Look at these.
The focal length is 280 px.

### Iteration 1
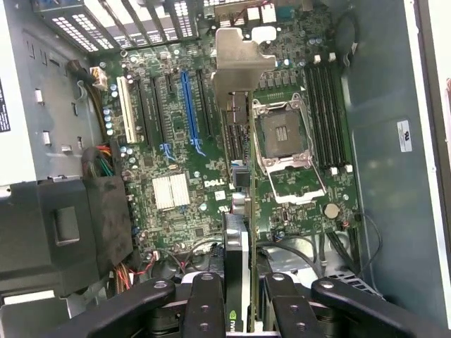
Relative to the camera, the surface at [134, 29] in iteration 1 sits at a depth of 32.4cm.
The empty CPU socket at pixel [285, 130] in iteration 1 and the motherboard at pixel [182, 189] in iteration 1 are 15.8cm apart.

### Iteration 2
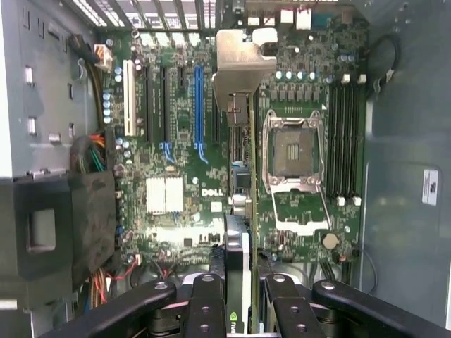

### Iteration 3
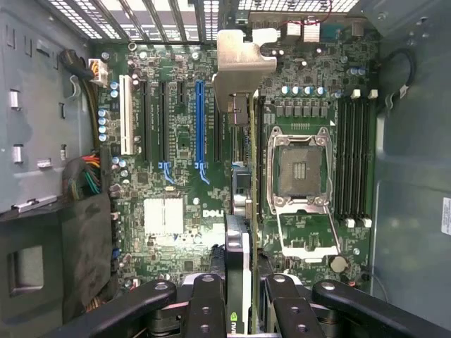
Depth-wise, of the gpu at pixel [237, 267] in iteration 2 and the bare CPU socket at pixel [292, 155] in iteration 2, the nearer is the gpu.

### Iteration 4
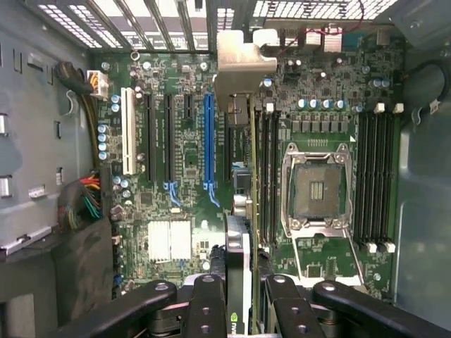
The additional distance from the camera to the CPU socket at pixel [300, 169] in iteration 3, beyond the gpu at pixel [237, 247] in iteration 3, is 19.6cm.
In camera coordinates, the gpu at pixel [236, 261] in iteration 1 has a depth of 12.8cm.
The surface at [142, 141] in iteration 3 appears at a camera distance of 31.6cm.
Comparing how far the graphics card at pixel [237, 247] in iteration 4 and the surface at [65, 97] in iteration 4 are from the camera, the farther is the surface at [65, 97] in iteration 4.
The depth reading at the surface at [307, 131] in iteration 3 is 32.4cm.
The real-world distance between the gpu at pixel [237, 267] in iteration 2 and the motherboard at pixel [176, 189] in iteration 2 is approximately 22.3cm.
